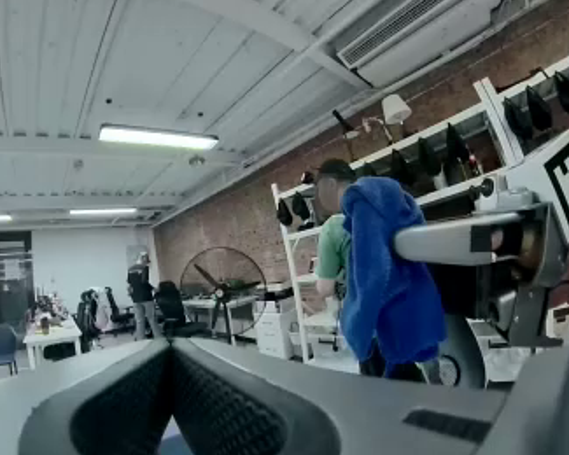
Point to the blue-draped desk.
I don't see the blue-draped desk anywhere in the frame.
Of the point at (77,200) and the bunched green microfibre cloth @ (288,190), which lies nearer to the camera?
I can't answer that: there isn't a bunched green microfibre cloth in the photo.
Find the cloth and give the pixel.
(386,270)
